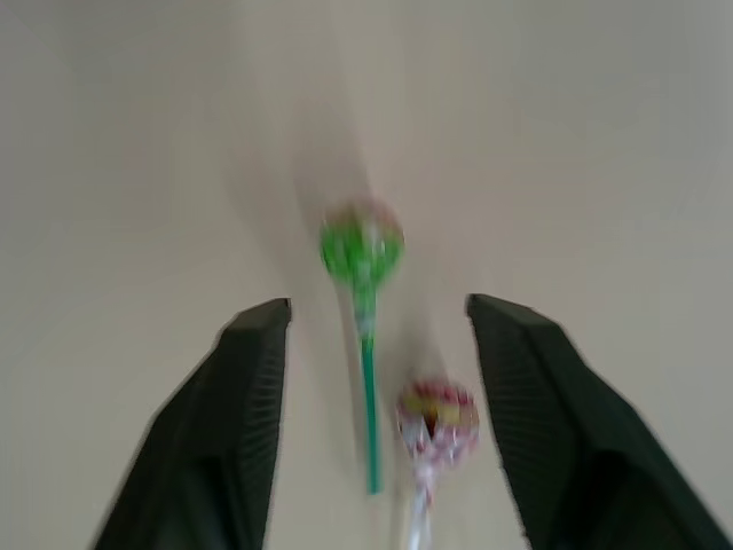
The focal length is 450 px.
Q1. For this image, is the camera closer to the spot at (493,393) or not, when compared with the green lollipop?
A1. yes

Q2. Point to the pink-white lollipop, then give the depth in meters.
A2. (435,414), 0.147m

